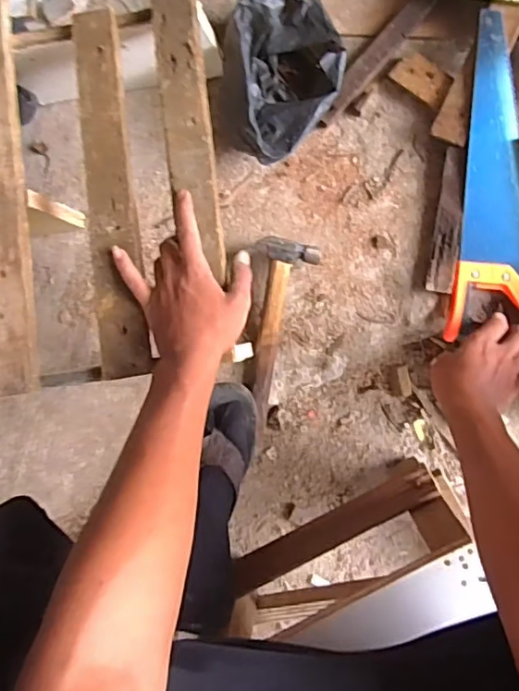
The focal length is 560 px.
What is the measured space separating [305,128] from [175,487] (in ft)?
1.466

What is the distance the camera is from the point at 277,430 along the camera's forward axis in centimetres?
74.5

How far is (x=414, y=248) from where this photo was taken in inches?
27.13

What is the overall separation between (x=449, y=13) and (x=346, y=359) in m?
0.464

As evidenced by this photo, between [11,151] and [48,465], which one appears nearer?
[11,151]

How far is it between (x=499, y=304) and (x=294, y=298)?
25.9 centimetres

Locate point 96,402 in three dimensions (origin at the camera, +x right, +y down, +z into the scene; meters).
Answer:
(-0.202, 0.066, 0.739)

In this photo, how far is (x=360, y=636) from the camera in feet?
1.693

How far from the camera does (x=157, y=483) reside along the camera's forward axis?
40.4cm

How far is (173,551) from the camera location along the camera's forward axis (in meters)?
0.383

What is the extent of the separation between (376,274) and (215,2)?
431 mm

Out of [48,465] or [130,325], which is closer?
[130,325]

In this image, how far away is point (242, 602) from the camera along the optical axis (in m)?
0.665

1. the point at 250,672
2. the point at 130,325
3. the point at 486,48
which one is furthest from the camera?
the point at 486,48

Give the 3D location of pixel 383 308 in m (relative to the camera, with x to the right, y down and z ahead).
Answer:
(0.157, -0.049, 0.701)

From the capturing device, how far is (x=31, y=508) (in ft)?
1.634

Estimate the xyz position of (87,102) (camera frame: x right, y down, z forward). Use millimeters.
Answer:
(-176, -250, 556)

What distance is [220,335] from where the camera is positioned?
1.679 feet

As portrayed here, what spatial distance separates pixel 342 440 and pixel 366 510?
117mm

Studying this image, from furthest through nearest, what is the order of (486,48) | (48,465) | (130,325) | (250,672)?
1. (48,465)
2. (486,48)
3. (130,325)
4. (250,672)

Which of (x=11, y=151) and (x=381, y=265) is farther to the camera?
(x=381, y=265)

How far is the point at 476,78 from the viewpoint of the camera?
0.629m

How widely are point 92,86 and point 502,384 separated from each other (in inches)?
20.82
